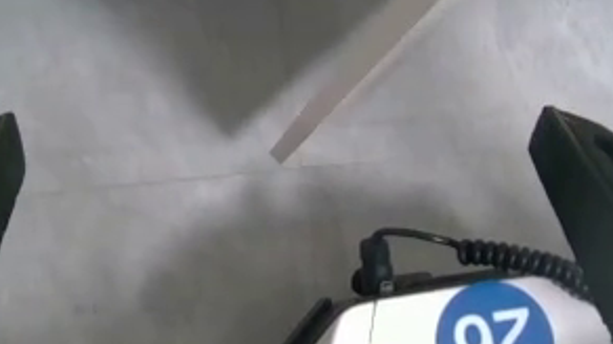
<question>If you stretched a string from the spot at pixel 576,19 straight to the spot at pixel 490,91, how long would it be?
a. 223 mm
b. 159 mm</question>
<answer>b.</answer>
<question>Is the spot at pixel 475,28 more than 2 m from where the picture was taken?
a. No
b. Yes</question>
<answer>a.</answer>
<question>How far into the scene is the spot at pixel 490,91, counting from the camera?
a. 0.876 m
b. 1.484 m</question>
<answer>a.</answer>
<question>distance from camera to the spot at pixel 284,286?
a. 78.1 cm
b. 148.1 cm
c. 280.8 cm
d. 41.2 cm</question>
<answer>a.</answer>
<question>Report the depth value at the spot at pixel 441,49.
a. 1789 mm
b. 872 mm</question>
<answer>b.</answer>
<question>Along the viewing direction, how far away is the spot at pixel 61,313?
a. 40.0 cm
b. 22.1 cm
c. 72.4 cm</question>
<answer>c.</answer>
